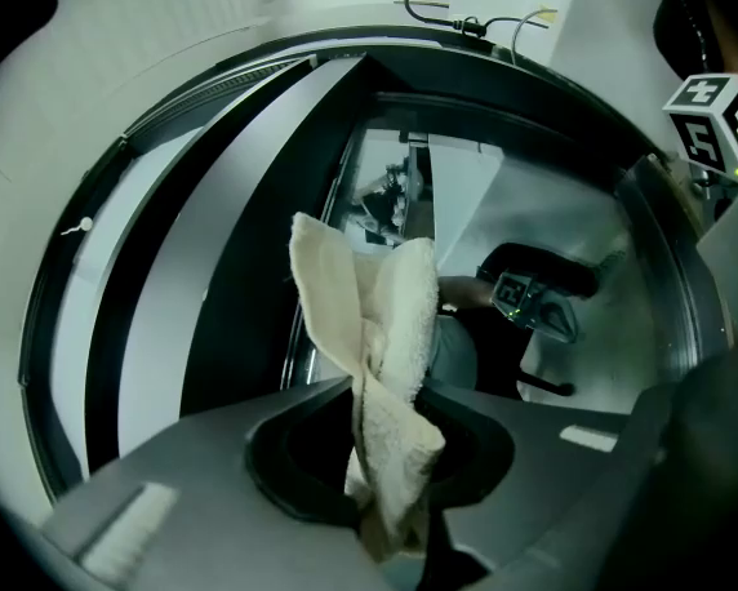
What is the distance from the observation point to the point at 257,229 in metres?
0.096

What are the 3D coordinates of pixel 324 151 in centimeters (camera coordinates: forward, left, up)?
(15.8, 4.4, 13.8)

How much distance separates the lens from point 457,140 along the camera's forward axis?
0.342 metres

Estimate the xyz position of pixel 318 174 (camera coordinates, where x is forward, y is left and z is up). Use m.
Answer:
(0.157, 0.048, 0.110)

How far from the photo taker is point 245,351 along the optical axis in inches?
3.90

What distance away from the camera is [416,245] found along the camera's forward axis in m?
0.100

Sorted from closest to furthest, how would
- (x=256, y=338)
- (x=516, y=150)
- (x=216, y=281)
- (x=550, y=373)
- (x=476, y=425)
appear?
(x=476, y=425), (x=216, y=281), (x=256, y=338), (x=516, y=150), (x=550, y=373)

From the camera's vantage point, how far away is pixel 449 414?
0.210ft

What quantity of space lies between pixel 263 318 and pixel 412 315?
0.090 meters

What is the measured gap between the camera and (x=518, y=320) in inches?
12.63

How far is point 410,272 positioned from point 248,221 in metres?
0.088

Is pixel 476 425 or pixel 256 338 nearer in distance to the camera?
pixel 476 425

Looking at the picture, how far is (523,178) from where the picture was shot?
1.313 ft

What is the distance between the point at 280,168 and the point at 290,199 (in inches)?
0.93

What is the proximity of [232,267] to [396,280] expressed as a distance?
82 mm

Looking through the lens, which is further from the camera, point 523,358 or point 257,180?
point 523,358

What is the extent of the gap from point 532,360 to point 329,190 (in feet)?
3.979

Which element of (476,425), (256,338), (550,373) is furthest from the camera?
(550,373)

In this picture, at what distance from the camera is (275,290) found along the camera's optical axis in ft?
0.408

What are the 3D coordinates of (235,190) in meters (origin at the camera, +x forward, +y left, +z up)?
(0.087, 0.074, 0.056)

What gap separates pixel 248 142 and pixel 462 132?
0.444 metres

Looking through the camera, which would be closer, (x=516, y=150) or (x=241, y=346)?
(x=241, y=346)

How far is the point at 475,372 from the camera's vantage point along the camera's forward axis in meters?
0.528
